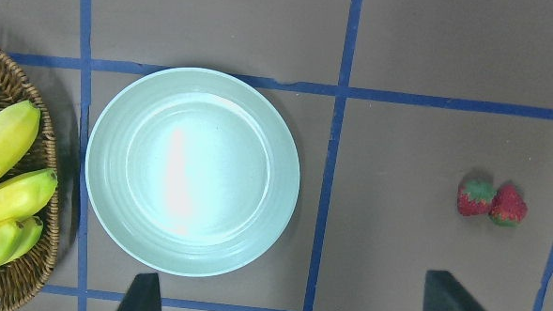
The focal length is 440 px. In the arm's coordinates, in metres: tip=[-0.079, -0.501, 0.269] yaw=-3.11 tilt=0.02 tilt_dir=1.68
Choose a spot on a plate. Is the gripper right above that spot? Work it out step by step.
Plate: at (192, 174)
Where the gripper would land: (278, 155)
Error right in the picture ≈ -0.082 m
Error up in the picture ≈ -0.019 m
Picture right, in the arm's axes = (cos(yaw), sin(yaw)) = (cos(-3.11), sin(-3.11)) = (-1.000, -0.032)
Picture up, in the arm's axes = (-sin(yaw), cos(yaw)) = (0.032, -1.000)
Move = error right × picture right + error up × picture up = -0.082 × (-1.000, -0.032) + (-0.019) × (0.032, -1.000) = (0.081, 0.022) m
Goal = tip + move = (-0.079, -0.501) + (0.081, 0.022) = (0.002, -0.479) m
Distance to move = √(0.081² + 0.022²) = 0.084 m
Lined up (within 0.02 m)? 0.084 ≥ 0.02, so no
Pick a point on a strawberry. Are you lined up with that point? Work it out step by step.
Strawberry: at (474, 194)
Where the gripper would land: (278, 155)
Error right in the picture ≈ 0.180 m
Error up in the picture ≈ -0.038 m
Picture right, in the arm's axes = (cos(yaw), sin(yaw)) = (cos(-3.11), sin(-3.11)) = (-1.000, -0.032)
Picture up, in the arm's axes = (-sin(yaw), cos(yaw)) = (0.032, -1.000)
Move = error right × picture right + error up × picture up = 0.180 × (-1.000, -0.032) + (-0.038) × (0.032, -1.000) = (-0.181, 0.032) m
Goal = tip + move = (-0.079, -0.501) + (-0.181, 0.032) = (-0.260, -0.469) m
Distance to move = √((-0.181)² + 0.032²) = 0.184 m
Lined up (within 0.02 m)? 0.184 ≥ 0.02, so no
